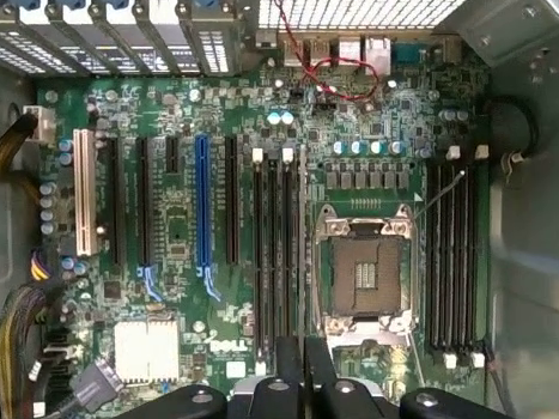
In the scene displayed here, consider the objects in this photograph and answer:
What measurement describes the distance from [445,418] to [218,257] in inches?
10.10

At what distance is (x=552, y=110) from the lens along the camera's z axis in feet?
0.926

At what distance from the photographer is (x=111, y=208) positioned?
0.330 meters

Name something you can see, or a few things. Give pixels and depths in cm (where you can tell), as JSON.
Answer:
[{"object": "processor socket", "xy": [364, 275], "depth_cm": 34.7}, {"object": "ram", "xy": [302, 297]}]

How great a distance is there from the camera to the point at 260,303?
1.112 feet

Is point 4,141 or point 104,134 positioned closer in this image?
point 4,141

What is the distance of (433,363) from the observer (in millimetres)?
350

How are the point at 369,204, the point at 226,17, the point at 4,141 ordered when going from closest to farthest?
1. the point at 226,17
2. the point at 4,141
3. the point at 369,204

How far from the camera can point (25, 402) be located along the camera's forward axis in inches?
10.40

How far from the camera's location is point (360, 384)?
11.2 cm

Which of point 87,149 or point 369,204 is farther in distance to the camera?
point 369,204

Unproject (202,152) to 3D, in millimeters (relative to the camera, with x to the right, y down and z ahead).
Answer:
(-54, -40, 331)

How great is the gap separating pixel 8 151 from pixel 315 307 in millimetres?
224

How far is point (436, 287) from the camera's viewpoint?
1.148 ft

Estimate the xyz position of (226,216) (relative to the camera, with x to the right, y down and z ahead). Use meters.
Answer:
(-0.037, 0.005, 0.333)

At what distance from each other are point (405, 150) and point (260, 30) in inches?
5.24

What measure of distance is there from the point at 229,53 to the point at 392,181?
0.474 ft

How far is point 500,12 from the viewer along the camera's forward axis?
9.67 inches
